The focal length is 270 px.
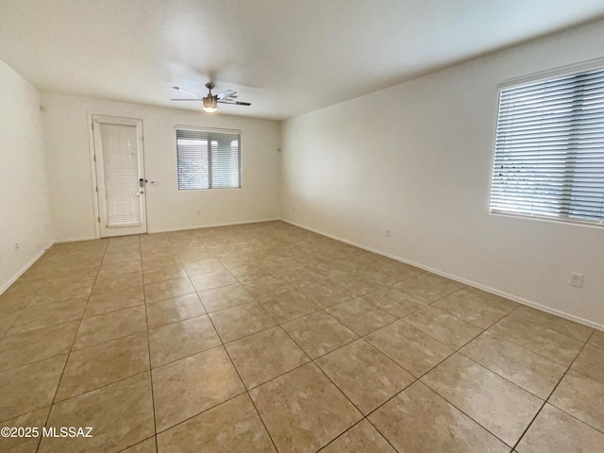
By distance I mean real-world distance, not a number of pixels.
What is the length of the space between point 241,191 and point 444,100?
15.6 feet

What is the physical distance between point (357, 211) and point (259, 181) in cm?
310

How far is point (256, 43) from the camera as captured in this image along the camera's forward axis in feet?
9.15

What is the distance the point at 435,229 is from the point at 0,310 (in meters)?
4.82

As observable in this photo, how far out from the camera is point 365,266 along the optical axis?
154 inches

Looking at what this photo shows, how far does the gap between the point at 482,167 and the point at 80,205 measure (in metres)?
6.42

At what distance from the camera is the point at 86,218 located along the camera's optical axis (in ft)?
16.7

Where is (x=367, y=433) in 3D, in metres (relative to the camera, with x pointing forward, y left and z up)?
(1.43, -0.34, -1.08)

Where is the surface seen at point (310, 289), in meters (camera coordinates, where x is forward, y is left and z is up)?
(3.15, -0.10, -0.72)

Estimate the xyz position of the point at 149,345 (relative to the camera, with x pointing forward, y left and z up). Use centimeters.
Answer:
(212, 119, -93)

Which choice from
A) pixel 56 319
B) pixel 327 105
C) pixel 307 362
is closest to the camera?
pixel 307 362

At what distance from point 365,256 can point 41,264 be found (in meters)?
4.69

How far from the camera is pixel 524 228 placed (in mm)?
2840

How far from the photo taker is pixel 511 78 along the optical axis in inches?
111

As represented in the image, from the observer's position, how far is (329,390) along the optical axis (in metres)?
1.71

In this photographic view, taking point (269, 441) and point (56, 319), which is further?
point (56, 319)

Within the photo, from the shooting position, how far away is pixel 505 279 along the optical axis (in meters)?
3.01

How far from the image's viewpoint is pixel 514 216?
2.91 meters

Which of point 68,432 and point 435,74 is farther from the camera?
point 435,74

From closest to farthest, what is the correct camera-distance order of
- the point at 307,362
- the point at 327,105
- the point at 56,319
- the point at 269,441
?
1. the point at 269,441
2. the point at 307,362
3. the point at 56,319
4. the point at 327,105

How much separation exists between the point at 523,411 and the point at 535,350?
776 millimetres

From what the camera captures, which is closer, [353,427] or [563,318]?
[353,427]

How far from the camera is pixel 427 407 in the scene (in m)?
1.60
